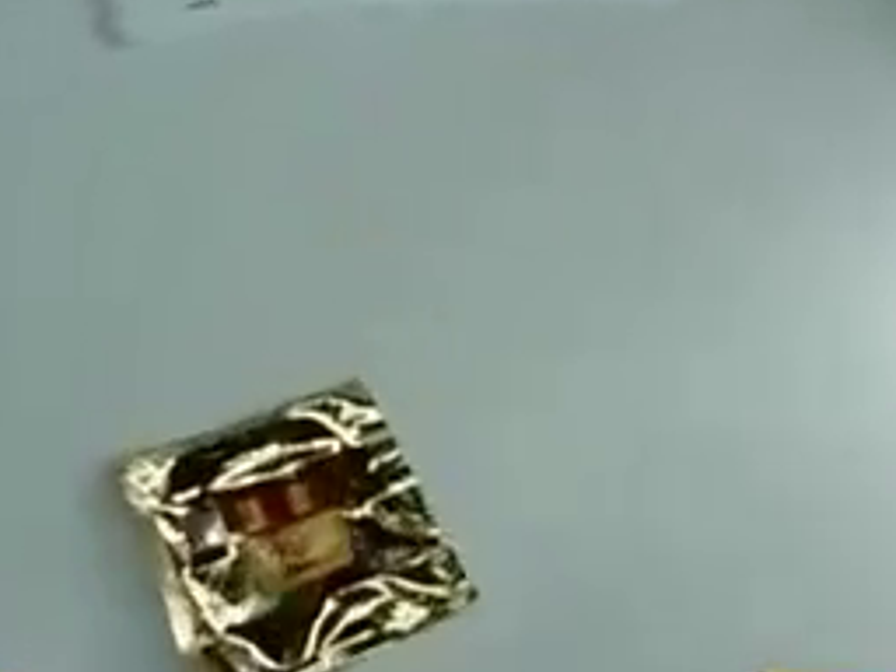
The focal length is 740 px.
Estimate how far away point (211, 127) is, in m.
0.241
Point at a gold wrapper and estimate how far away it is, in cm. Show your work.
Pixel: (302, 547)
Opposite edges: (166, 591), (420, 491)
Size in the image = √((420 - 166)² + (591 - 491)²) = 273 px
Actual size ≈ 6.2 cm
Distance from the camera = focal length × actual size / size in the image = 740 × 6.2 / 273 = 16.8 cm
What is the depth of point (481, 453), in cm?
17.9
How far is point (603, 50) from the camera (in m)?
0.302
